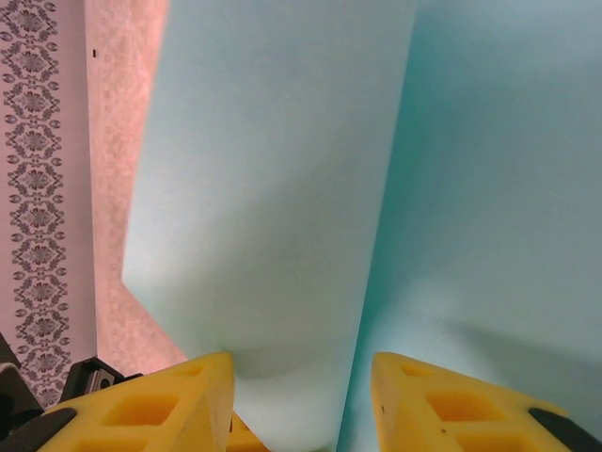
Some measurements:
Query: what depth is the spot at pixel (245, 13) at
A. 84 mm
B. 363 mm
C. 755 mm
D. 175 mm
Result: A
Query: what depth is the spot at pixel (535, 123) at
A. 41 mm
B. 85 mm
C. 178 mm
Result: B
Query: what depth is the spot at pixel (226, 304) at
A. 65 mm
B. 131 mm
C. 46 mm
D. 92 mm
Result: D
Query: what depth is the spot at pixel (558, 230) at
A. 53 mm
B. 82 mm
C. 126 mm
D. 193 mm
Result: B
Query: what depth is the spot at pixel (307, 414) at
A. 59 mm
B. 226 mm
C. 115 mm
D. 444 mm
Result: C
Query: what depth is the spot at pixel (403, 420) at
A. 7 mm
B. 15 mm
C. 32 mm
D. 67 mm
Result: D
